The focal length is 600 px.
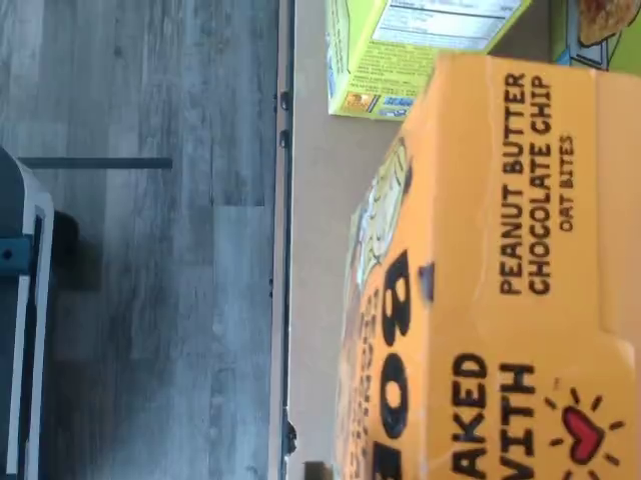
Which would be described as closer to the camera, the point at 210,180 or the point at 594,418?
the point at 594,418

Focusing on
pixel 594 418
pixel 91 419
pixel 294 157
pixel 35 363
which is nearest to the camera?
pixel 594 418

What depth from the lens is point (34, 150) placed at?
989mm

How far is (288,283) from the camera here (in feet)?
0.882

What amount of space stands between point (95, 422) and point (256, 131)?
527 mm

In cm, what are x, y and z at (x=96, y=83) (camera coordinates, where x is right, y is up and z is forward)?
(-38.8, 28.0, 101.6)

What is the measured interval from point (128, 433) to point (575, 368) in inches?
35.89

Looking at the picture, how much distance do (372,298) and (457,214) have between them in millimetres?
54

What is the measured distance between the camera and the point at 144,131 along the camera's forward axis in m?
1.008

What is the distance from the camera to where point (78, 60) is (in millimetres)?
1022

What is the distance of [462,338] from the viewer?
120mm

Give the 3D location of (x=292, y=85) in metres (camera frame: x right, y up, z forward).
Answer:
(-0.017, 0.078, 0.285)

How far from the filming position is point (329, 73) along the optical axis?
0.901 feet

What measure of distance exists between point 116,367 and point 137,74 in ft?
1.593

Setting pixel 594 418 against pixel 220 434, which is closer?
pixel 594 418

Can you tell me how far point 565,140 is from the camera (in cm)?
12.7

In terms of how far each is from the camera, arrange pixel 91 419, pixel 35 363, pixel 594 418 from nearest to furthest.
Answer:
pixel 594 418 → pixel 35 363 → pixel 91 419

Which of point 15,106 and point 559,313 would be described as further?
point 15,106

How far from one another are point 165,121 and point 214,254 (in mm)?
241

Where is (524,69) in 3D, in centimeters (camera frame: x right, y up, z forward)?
(4.1, 3.8, 12.9)

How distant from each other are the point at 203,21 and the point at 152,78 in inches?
5.35

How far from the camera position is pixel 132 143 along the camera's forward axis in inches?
39.45

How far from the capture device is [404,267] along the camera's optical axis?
0.138 metres
